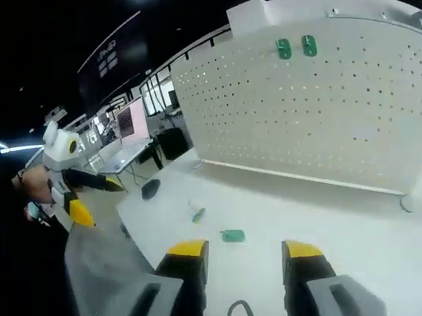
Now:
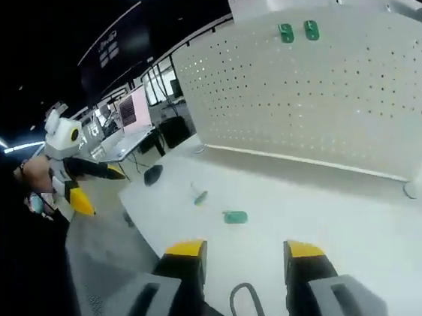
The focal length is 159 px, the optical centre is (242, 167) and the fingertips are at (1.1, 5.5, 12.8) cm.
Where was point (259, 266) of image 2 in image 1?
[256, 283]
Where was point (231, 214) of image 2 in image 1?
[229, 232]
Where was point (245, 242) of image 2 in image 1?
[243, 261]
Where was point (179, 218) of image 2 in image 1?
[177, 234]
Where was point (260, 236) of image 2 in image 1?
[257, 254]
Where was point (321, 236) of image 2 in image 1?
[321, 245]
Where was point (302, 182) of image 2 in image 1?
[300, 200]
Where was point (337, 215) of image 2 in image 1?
[334, 232]
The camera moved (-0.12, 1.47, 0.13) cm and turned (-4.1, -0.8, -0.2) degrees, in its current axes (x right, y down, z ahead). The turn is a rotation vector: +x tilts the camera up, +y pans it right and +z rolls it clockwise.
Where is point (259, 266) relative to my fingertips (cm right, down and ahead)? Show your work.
Same point in image 1: (256, 283)
Lens distortion: too large to triangulate
Estimated depth ≈ 21.3 cm
Right of the camera ≈ 2.6 cm
Down from the camera ≈ 15.5 cm
From the fingertips = (right, down, depth) − fingertips = (2.6, 15.5, 21.3) − (1.1, 5.5, 12.8) = (1.5, 10.0, 8.5) cm
Would closing now pinch that exact spot? no
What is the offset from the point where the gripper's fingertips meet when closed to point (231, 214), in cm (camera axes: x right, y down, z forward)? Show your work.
Same point in image 1: (229, 232)
Lens distortion: small
Corrected for the turn = (229, 232) rotated by (4.1, 0.8, 0.2) degrees = (231, 219)
Parallax in y = 219 − 214 = 5 px, too small to triangulate
Estimated depth ≈ 29.7 cm
Right of the camera ≈ -2.1 cm
Down from the camera ≈ 9.1 cm
From the fingertips = (right, down, depth) − fingertips = (-2.1, 9.1, 29.7) − (1.1, 5.5, 12.8) = (-3.2, 3.6, 16.9) cm
Would closing now pinch that exact spot? no
